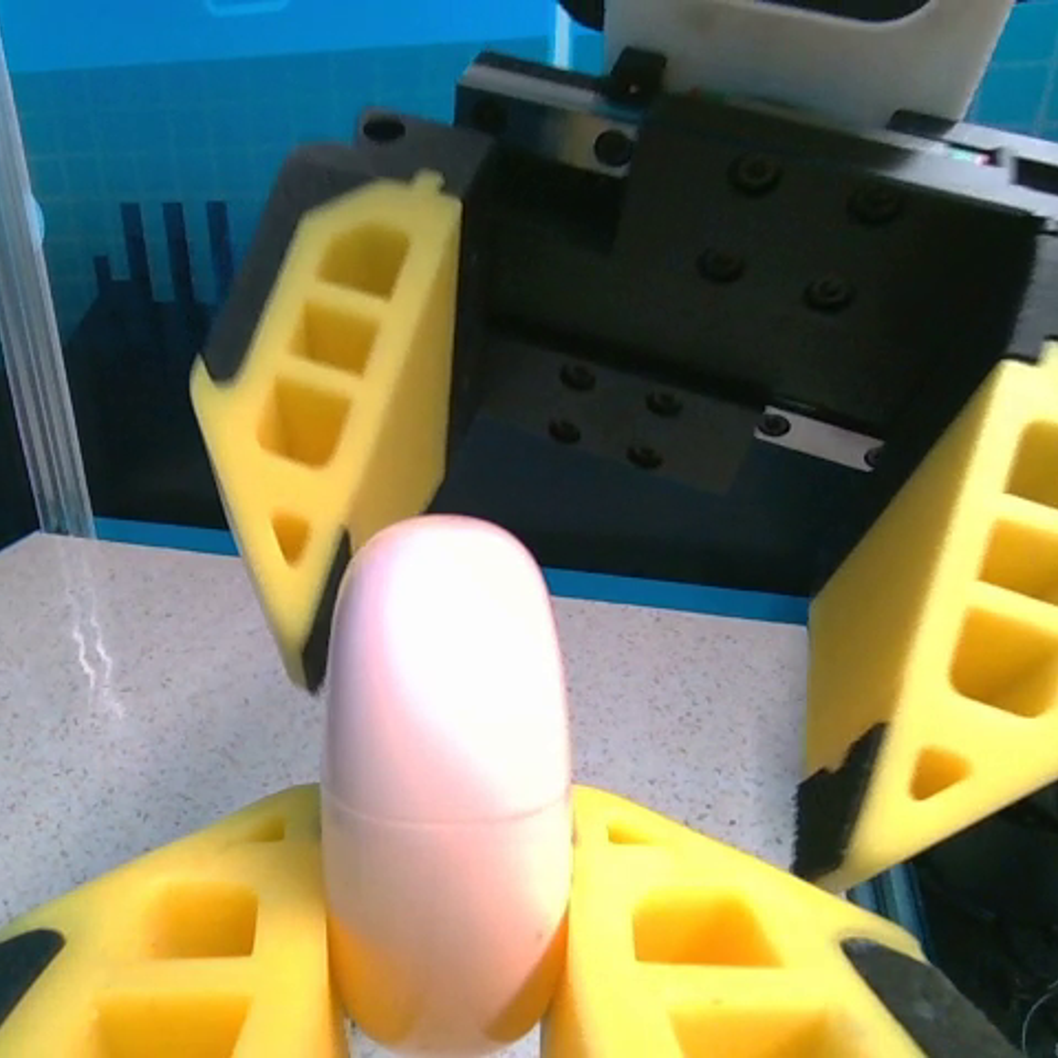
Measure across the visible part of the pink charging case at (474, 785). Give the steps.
Physical size ≈ 1.9 cm
Edge pixels: (322, 785), (569, 785)
Apparent size = 569 − 322 = 247 px
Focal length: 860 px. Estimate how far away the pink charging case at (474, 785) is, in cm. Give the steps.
Distance = focal length × physical size ÷ apparent size = 860 × 1.9 ÷ 247 = 6.6 cm
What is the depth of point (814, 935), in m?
0.061
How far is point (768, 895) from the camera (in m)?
0.066
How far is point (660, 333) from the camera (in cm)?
14.4
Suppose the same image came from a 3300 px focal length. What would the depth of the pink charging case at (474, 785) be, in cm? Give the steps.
Distance = focal length × physical size ÷ apparent size = 3300 × 1.9 ÷ 247 = 25.4 cm
